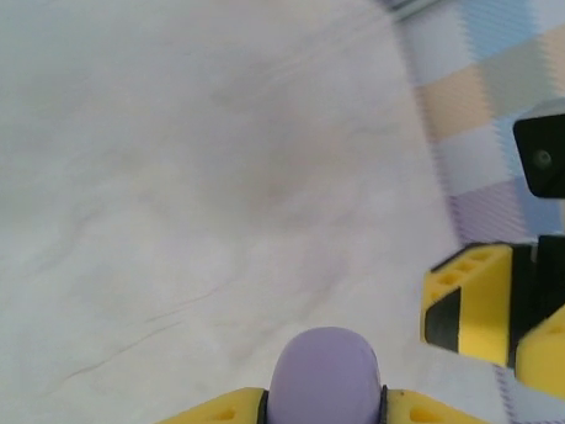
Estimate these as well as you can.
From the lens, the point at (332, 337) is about 0.083 m away.
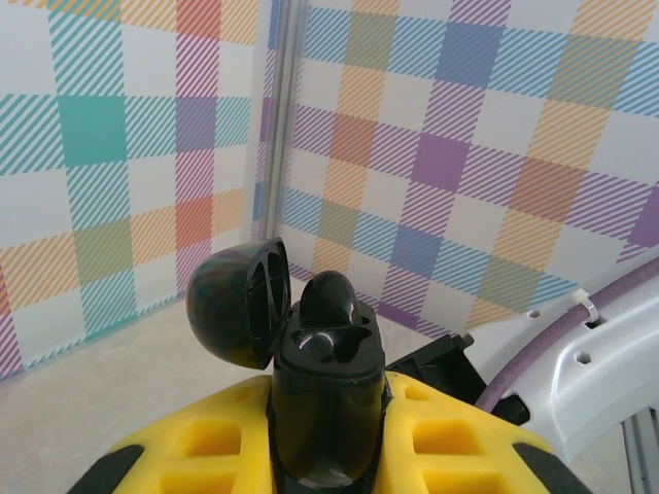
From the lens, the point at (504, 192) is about 0.675 m away.
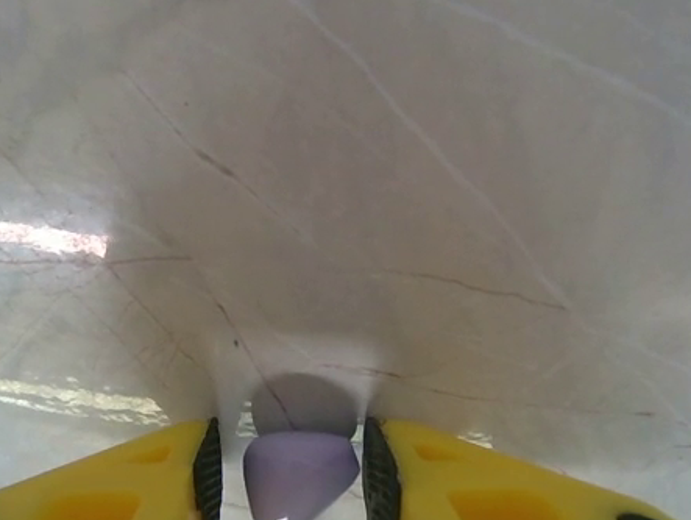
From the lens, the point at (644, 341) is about 0.085 m away.
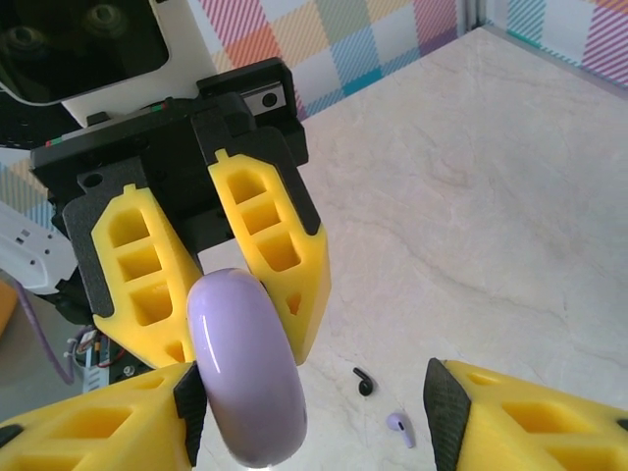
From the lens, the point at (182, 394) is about 0.078 m away.
